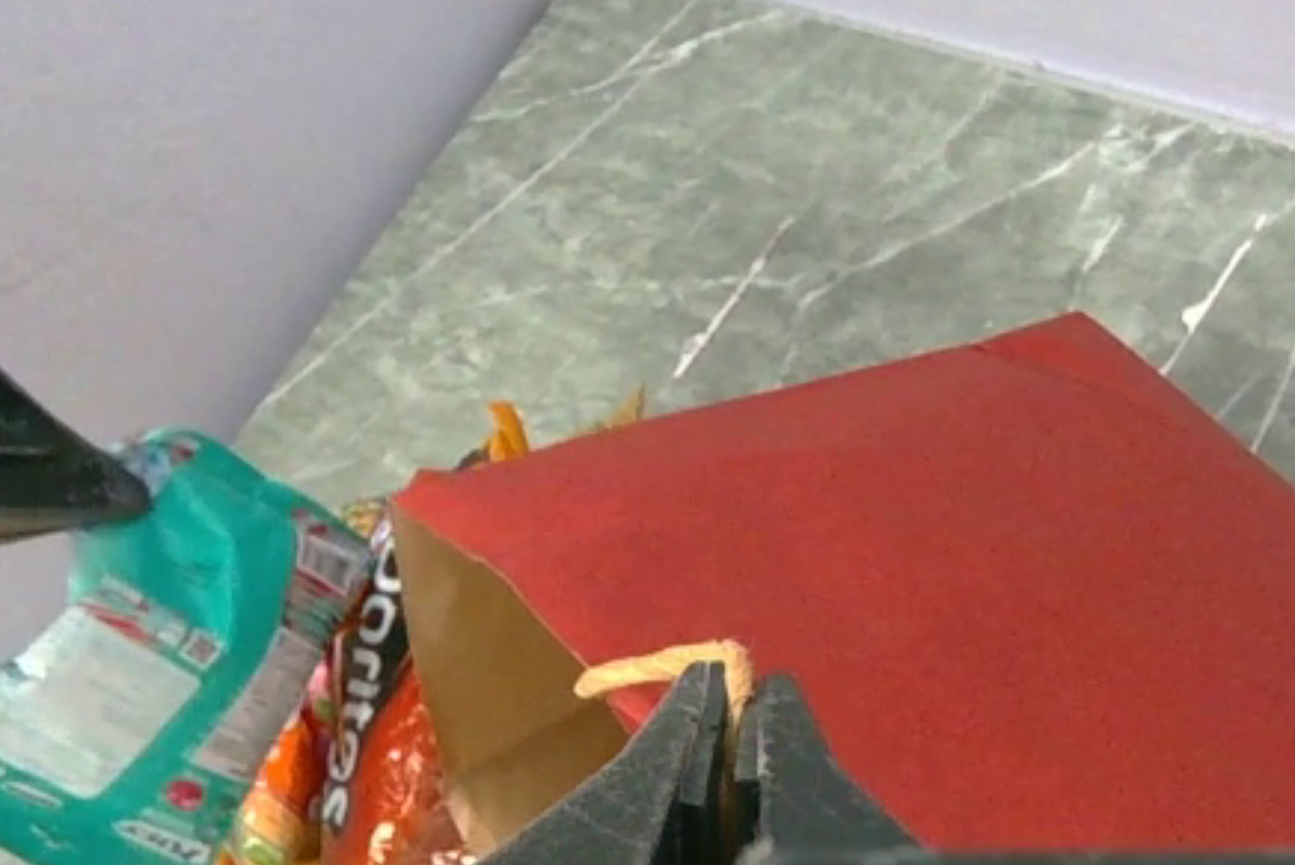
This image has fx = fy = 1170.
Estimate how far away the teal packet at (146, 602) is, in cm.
39.4
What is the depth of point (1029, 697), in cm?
24.9
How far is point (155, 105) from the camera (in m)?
0.657
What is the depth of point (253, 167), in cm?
71.4
